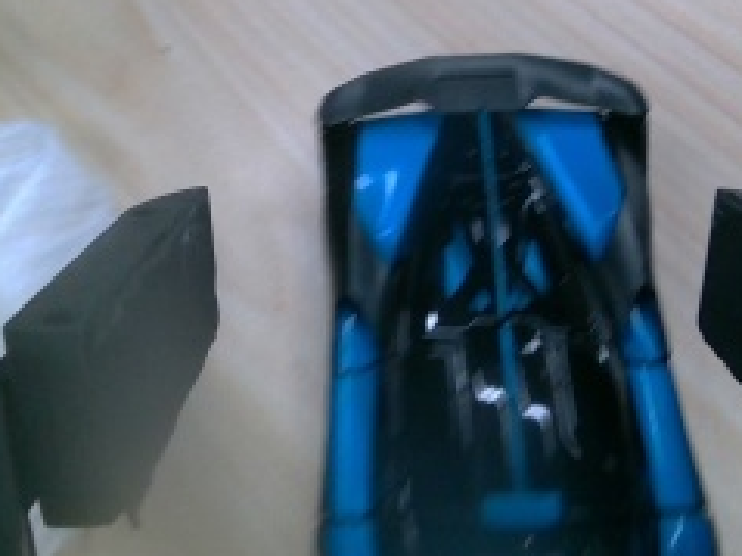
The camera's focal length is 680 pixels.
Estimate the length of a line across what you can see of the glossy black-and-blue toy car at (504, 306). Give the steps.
Real size ≈ 5.9 cm
Edge pixels: (337, 308), (657, 305)
Size in the image = √((657 - 337)² + (308 - 305)²) = 320 px
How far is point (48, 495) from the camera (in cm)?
6.3
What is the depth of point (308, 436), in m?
0.14
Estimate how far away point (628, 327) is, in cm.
12.0
